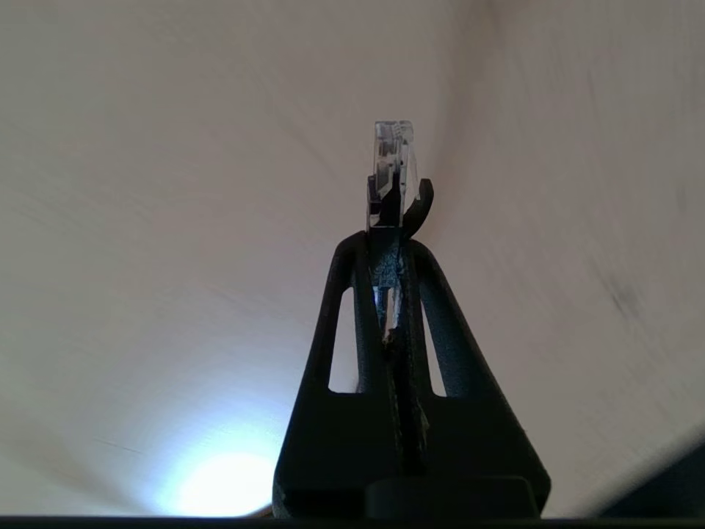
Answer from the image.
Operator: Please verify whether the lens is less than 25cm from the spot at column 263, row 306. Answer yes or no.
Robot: Yes
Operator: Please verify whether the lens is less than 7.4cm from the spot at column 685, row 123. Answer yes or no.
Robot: No
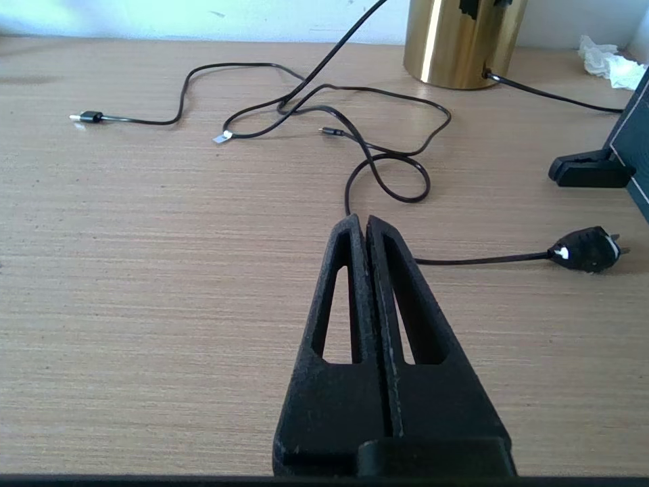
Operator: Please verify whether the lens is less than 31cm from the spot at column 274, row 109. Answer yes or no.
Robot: No
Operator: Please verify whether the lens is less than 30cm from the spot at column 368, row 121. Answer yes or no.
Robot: No
